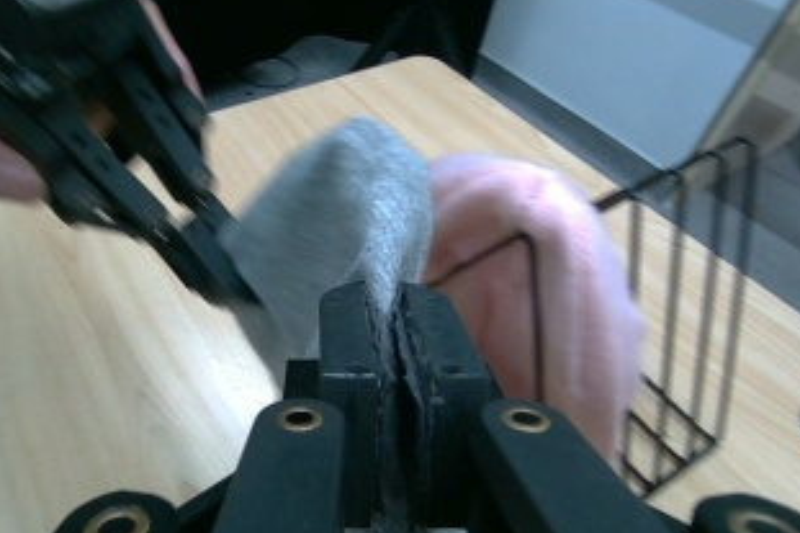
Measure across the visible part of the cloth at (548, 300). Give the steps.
True size ≈ 12.9 cm
Endpoints: (448, 158), (626, 410)
Apparent size = √((626 − 448)² + (410 − 158)²) = 309 px
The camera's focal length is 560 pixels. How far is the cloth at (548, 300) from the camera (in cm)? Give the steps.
Distance = focal length × true size / apparent size = 560 × 12.9 / 309 = 23.4 cm
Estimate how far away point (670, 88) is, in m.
1.336
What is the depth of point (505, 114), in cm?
61.1
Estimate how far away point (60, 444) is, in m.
0.342
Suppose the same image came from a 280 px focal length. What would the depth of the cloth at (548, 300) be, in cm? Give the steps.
Distance = focal length × true size / apparent size = 280 × 12.9 / 309 = 11.7 cm
